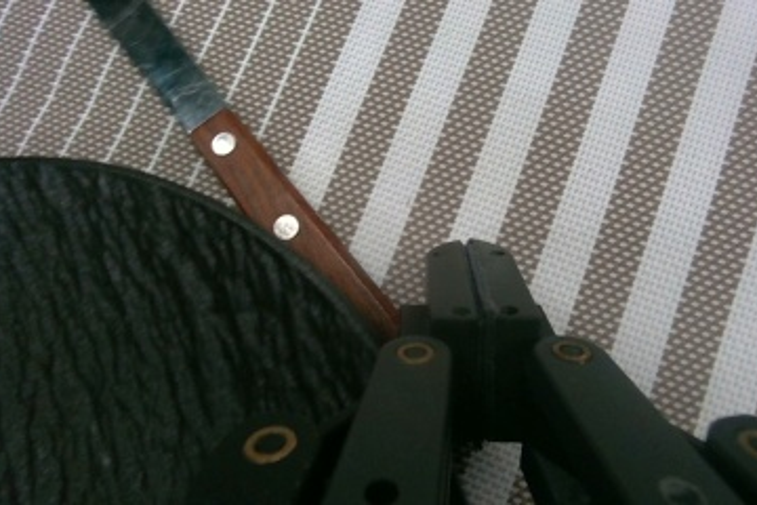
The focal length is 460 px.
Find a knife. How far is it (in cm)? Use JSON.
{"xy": [270, 198], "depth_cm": 10.9}
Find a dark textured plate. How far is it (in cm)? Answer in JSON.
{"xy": [165, 331], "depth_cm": 10.1}
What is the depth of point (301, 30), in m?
0.125
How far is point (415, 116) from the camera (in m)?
0.119
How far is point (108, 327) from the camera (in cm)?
10.3
